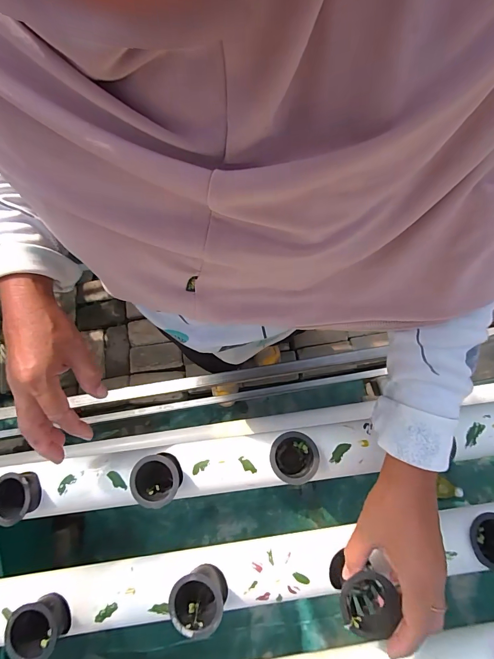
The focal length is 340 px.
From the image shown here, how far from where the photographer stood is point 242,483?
378mm

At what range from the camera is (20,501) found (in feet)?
1.17

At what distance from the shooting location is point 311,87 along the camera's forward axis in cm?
16.0

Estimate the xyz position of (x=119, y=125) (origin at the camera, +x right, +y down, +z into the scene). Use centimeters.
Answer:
(-6.5, -10.4, 17.4)

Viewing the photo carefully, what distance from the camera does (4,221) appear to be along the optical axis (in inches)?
12.76

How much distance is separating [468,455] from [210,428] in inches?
28.19

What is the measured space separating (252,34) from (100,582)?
47.3cm

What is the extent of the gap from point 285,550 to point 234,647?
3.764 feet

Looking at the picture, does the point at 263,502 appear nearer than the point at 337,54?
No

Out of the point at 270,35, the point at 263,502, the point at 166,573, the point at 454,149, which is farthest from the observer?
the point at 263,502

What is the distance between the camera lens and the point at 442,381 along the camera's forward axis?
11.46 inches

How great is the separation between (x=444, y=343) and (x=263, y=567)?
286 mm

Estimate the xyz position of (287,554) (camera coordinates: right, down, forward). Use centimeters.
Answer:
(4.3, 23.8, 36.0)

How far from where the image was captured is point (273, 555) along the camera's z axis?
1.181 ft

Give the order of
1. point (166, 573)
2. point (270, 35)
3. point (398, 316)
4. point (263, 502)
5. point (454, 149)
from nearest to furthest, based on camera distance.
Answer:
point (270, 35) < point (454, 149) < point (398, 316) < point (166, 573) < point (263, 502)

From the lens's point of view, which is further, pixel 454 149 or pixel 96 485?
pixel 96 485

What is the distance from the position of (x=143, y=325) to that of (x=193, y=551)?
113.3 centimetres

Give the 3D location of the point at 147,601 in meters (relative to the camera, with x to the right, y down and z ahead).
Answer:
(-0.101, 0.275, 0.344)

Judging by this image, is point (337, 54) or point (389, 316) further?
point (389, 316)

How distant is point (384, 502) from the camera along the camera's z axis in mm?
305

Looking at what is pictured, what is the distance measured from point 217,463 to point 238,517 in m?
1.02

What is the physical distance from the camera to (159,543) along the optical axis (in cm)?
124.0

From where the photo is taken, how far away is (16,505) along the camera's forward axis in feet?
1.18
